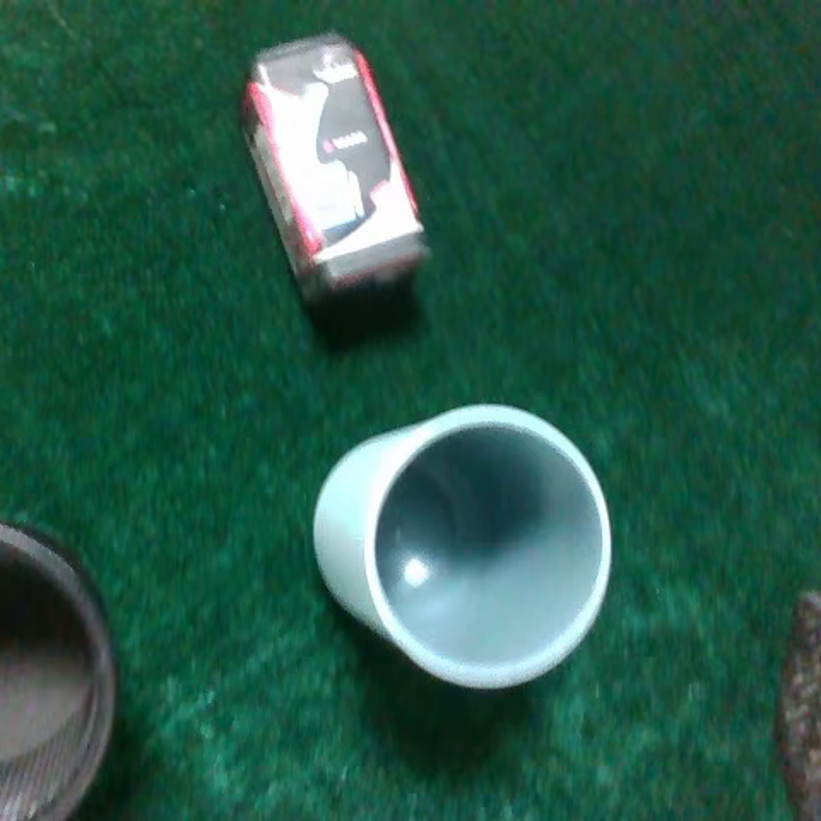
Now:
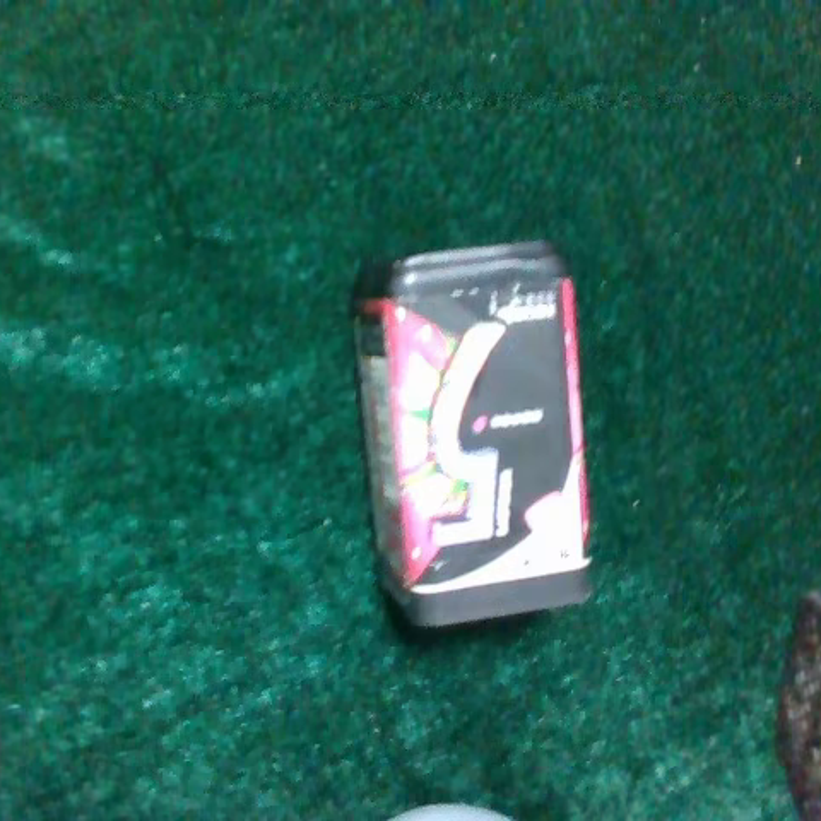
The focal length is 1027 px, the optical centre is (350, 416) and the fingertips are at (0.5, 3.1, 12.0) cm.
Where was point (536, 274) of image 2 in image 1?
[338, 52]
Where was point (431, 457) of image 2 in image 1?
[304, 171]
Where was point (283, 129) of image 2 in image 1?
[170, 26]
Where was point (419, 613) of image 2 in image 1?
[322, 281]
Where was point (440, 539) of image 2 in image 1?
[322, 222]
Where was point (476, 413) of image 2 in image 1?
[323, 139]
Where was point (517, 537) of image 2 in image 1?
[370, 213]
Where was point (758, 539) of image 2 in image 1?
[554, 240]
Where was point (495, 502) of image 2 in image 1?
[350, 192]
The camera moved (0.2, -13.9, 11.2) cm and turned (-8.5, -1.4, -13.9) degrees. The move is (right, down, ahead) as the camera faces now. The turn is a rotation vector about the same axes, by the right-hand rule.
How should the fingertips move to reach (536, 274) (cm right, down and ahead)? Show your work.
Match in image 1: (338, 52)
Lens distortion: small
Without the rotation = (338, 52) rotated by (8.5, 1.4, 13.9) degrees = (476, -118)
Disparity in y = -118 - 274 = -392 px
Pixels from centre = -118 - 416 = -534 px
Depth = (focal length * move down - pixels from centre * move ahead) / disparity = (1027 * (-13.9) - (-534) * 11.2) / (-392) = (-14275.3 - (-5980.8)) / (-392) = -8294.5 / (-392) = 21.2 cm
Right of the camera = (x - centre x) * depth / focal length = (536 - 350) * 21.2 / 1027 = 3.8 cm
Down from the camera = (y - centre y) * depth / focal length = (274 - 416) * 21.2 / 1027 = -2.9 cm
From the fingertips = (right, down, depth) - fingertips = (3.8, -2.9, 21.2) - (0.5, 3.1, 12.0) = (3.3, -6.0, 9.2) cm
Would closing now pinch that exact spot? no
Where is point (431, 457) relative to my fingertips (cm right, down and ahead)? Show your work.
Match in image 1: (304, 171)
Lens distortion: small
Without the rotation = (304, 171) rotated by (8.5, 1.4, 13.9) degrees = (409, 3)
Disparity in y = 3 - 457 = -454 px
Pixels from centre = 3 - 416 = -413 px
Depth = (focal length * move down - pixels from centre * move ahead) / disparity = (1027 * (-13.9) - (-413) * 11.2) / (-454) = (-14275.3 - (-4625.6)) / (-454) = -9649.7 / (-454) = 21.3 cm
Right of the camera = (x - centre x) * depth / focal length = (431 - 350) * 21.3 / 1027 = 1.7 cm
Down from the camera = (y - centre y) * depth / focal length = (457 - 416) * 21.3 / 1027 = 0.9 cm
From the fingertips = (right, down, depth) - fingertips = (1.7, 0.9, 21.3) - (0.5, 3.1, 12.0) = (1.2, -2.2, 9.3) cm
Would closing now pinch that exact spot? no
